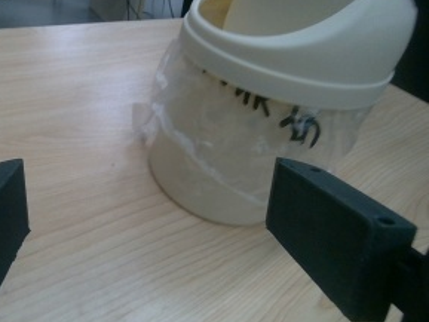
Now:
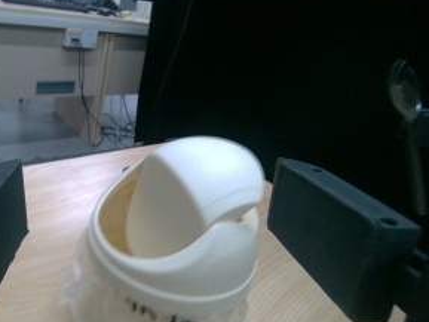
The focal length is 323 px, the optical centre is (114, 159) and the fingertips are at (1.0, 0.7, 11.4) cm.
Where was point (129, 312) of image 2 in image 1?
[238, 107]
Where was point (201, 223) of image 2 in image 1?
out of view
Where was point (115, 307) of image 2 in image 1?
[218, 107]
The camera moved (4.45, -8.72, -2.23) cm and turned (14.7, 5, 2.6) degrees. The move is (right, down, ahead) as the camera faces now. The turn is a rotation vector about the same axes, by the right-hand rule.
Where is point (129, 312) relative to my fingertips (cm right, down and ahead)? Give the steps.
In image 1: (238, 107)
Lens distortion: small
Without the rotation = (238, 107) rotated by (-14.7, -5, -2.6) degrees = (205, 186)
Parallax in y = 186 − 312 = -126 px
Pixels from centre = 186 − 159 = 27 px
Depth = (focal length × move down − pixels from centre × move ahead) / parallax = (323 × (-8.72) − 27 × (-2.23)) / (-126) = (-2816.56 − (-60.21)) / (-126) = -2756.35 / (-126) = 21.9 cm
Right of the camera = (x − centre x) × depth / focal length = (129 − 114) × 21.9 / 323 = 1.0 cm
Down from the camera = (y − centre y) × depth / focal length = (312 − 159) × 21.9 / 323 = 10.4 cm
Offset = (right, down, depth) − fingertips = (1.0, 10.4, 21.9) − (1.0, 0.7, 11.4) = (0.0, 9.7, 10.5) cm
Between the fingers? no
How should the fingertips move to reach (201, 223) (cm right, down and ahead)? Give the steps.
In image 1: out of view, so can't triangulate
Estimated depth ≈ 20.6 cm
Right of the camera = (x − centre x) × depth / focal length = (201 − 114) × 20.6 / 323 = 5.5 cm
Down from the camera = (y − centre y) × depth / focal length = (223 − 159) × 20.6 / 323 = 4.1 cm
Offset = (right, down, depth) − fingertips = (5.5, 4.1, 20.6) − (1.0, 0.7, 11.4) = (4.5, 3.4, 9.2) cm
Between the fingers? no
